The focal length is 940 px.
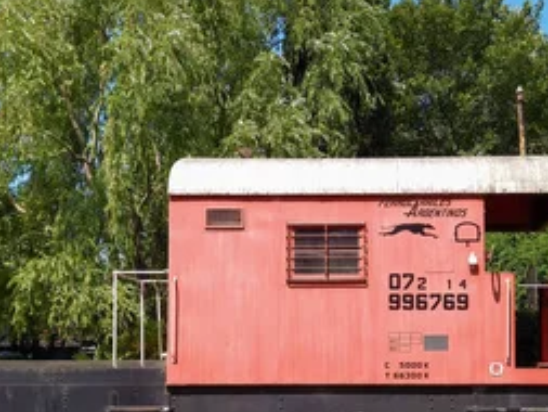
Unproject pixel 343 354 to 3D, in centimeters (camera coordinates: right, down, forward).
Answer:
(71, 154, 971)

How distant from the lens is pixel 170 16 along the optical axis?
16601 millimetres

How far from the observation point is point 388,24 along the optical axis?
93.8 ft

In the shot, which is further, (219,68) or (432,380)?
(219,68)

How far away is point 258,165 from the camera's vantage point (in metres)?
10.1

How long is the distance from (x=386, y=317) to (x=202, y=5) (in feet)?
32.7

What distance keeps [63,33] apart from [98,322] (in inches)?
204

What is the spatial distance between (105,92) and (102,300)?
384cm

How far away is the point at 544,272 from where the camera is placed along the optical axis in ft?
48.1

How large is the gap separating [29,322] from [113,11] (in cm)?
584

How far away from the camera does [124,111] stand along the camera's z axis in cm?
1586

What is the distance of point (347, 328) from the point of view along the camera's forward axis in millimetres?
9773

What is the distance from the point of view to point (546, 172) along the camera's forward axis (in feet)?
33.3

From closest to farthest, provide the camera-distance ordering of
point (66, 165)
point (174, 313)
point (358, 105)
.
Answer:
point (174, 313), point (66, 165), point (358, 105)

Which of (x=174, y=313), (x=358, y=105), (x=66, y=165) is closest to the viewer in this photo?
(x=174, y=313)

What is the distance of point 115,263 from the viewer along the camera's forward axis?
16.2 meters

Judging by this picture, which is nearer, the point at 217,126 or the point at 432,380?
the point at 432,380

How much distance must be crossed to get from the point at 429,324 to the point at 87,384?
3611mm

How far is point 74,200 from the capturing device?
16205mm

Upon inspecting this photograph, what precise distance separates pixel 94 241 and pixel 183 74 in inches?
128

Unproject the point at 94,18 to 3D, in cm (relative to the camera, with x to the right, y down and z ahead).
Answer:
(-332, -344, 1737)

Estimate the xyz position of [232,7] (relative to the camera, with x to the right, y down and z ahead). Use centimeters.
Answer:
(-82, -380, 1851)

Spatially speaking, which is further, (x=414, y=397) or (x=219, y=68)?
(x=219, y=68)
